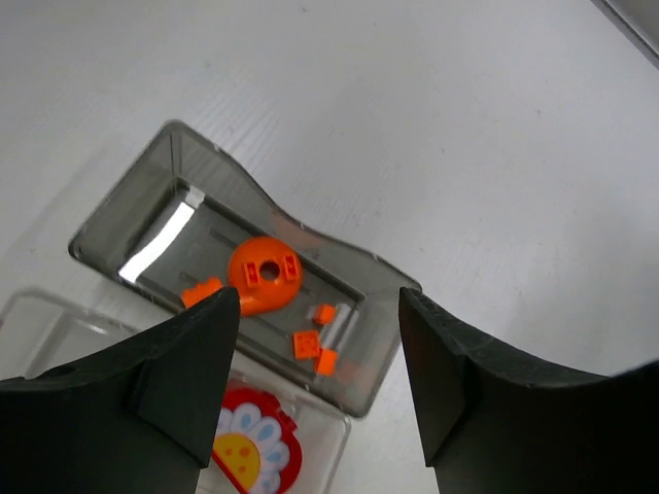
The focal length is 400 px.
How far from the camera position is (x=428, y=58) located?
339 mm

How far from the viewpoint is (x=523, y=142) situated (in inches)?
14.27

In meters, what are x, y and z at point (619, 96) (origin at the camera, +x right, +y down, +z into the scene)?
(0.305, -0.167, 0.424)

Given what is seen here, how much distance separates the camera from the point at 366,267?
9.16 inches

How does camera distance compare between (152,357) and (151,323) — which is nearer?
(152,357)

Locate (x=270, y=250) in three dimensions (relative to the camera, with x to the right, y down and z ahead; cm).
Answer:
(-3.9, -0.1, 25.1)

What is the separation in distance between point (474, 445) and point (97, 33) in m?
0.30

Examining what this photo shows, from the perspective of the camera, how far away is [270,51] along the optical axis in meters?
0.29

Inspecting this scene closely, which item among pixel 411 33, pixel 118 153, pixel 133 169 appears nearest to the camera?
pixel 133 169

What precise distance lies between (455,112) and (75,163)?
284 mm

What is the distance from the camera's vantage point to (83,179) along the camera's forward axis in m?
0.23

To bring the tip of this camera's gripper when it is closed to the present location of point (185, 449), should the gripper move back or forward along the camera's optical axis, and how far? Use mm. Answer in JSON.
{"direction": "back", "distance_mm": 51}

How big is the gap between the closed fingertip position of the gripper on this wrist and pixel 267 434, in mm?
106

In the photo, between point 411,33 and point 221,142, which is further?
point 411,33

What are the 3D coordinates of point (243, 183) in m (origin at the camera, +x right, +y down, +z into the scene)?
(-0.048, -0.037, 0.215)

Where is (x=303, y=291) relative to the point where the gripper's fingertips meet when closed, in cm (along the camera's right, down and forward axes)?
(-1.3, 1.0, 11.7)

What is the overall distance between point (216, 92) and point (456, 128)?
0.638 ft

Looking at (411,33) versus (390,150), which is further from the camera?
(411,33)

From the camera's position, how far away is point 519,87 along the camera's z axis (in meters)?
0.37

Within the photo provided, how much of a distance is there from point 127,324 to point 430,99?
0.921ft

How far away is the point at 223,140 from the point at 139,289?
0.358 ft

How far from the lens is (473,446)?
0.237 feet

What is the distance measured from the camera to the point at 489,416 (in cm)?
6.4

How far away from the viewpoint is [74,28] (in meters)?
0.24

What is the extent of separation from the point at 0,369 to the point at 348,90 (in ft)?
0.92

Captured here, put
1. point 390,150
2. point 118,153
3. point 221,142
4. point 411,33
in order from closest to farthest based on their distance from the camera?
point 118,153 → point 221,142 → point 390,150 → point 411,33

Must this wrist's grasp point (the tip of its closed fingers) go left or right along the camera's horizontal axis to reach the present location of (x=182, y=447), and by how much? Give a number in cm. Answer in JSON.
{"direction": "left", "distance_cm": 3.0}
